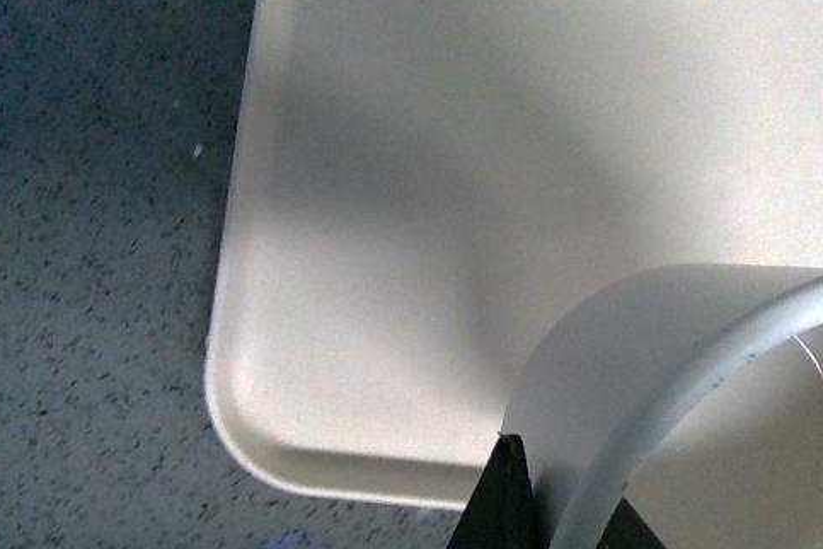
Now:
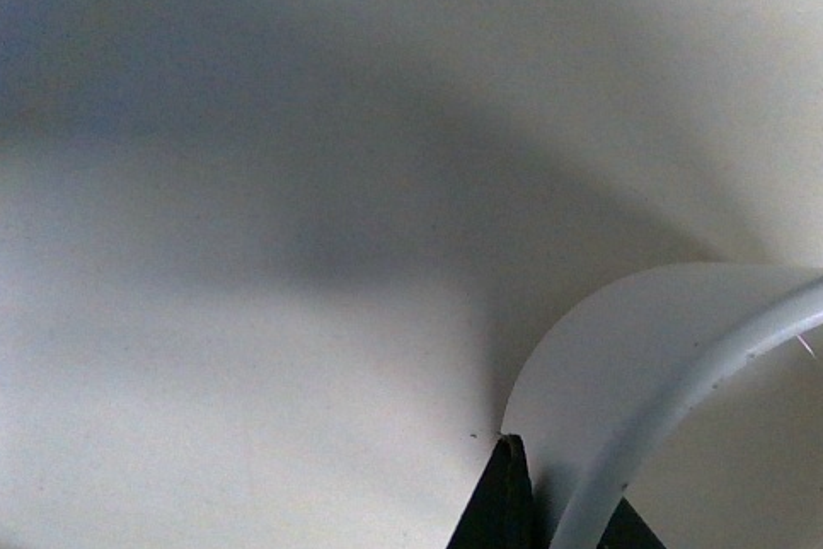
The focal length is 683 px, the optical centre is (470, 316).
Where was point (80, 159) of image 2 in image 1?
[333, 159]
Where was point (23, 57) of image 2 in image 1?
[298, 89]
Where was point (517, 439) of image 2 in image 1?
on the gripper
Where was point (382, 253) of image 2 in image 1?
[539, 232]
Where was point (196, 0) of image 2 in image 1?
[417, 57]
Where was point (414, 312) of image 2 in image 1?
[560, 275]
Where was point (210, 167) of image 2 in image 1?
[422, 169]
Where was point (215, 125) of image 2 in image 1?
[426, 140]
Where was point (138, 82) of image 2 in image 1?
[375, 109]
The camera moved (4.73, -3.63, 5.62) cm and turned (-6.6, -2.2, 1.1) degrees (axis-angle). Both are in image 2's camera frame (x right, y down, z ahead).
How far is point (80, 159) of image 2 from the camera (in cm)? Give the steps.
Same point in image 1: (333, 159)
Lens distortion: small
Without the rotation = (333, 159) rotated by (6.6, 2.2, -1.1) degrees = (352, 78)
Parallax in x = 352 − 80 = 272 px
Pixels from centre = 352 − 470 = -118 px
Depth = (focal length × move right − pixels from centre × move ahead) / parallax = (683 × 4.73 − (-118) × 5.62) / 272 = (3230.59 − (-663.16)) / 272 = 3893.75 / 272 = 14.3 cm
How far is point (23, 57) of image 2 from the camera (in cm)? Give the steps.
Same point in image 1: (298, 89)
Lens distortion: small
Without the rotation = (298, 89) rotated by (6.6, 2.2, -1.1) degrees = (313, 4)
Parallax in x = 313 − 23 = 290 px
Pixels from centre = 313 − 470 = -157 px
Depth = (focal length × move right − pixels from centre × move ahead) / parallax = (683 × 4.73 − (-157) × 5.62) / 290 = (3230.59 − (-882.34)) / 290 = 4112.93 / 290 = 14.2 cm
